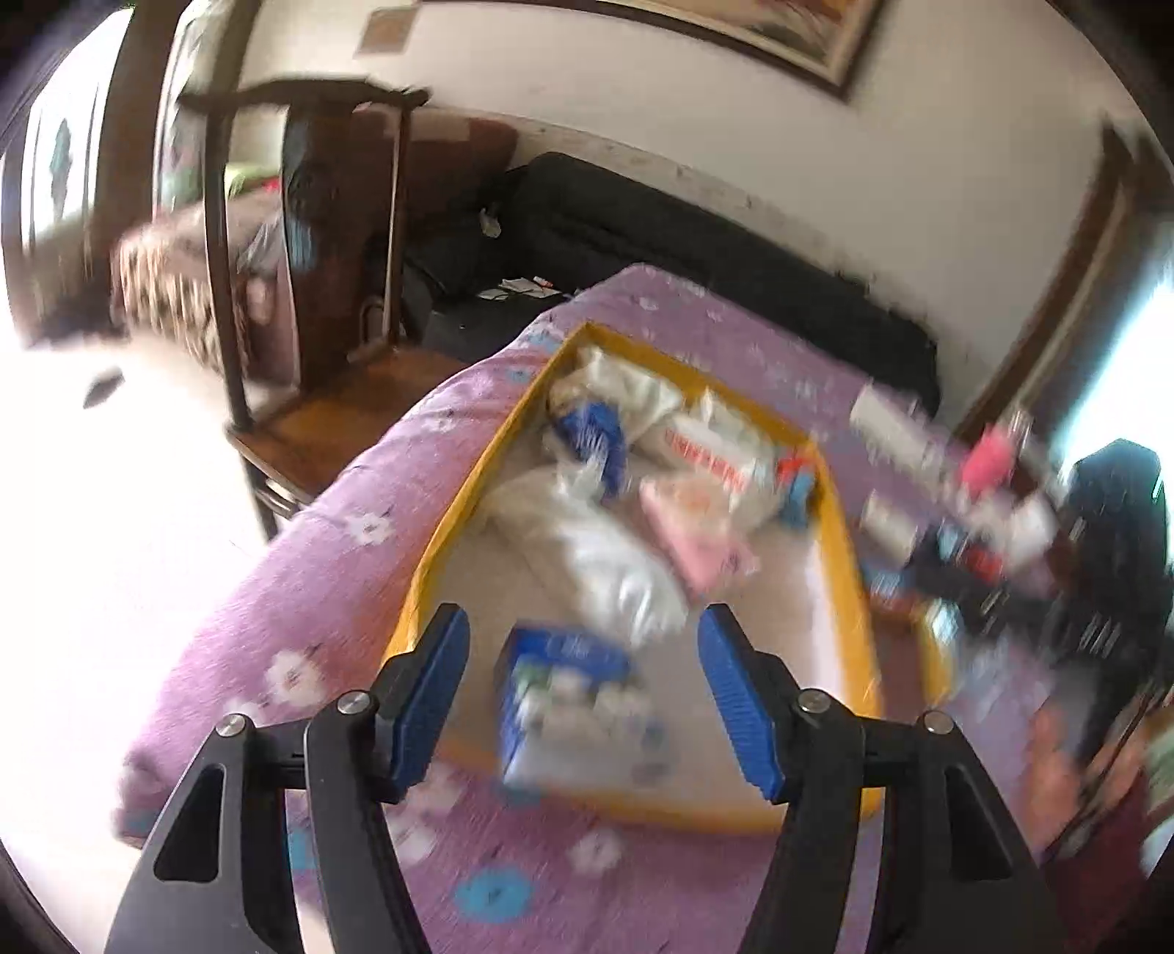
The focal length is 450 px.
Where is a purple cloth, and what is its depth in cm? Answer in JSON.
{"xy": [499, 875], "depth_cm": 11.2}
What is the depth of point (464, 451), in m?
0.254
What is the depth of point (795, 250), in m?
1.428
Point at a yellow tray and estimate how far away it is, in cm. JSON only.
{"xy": [850, 607], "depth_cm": 23.7}
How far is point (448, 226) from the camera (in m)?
1.240
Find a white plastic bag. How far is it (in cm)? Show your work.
Pixel: (593, 564)
Edge pixels: (528, 472), (647, 641)
Size in pixels = √((647 - 528)² + (641 - 472)²) = 207 px
Physical size ≈ 10.0 cm
Depth = focal length × physical size / size in pixels = 450 × 10.0 / 207 = 21.7 cm
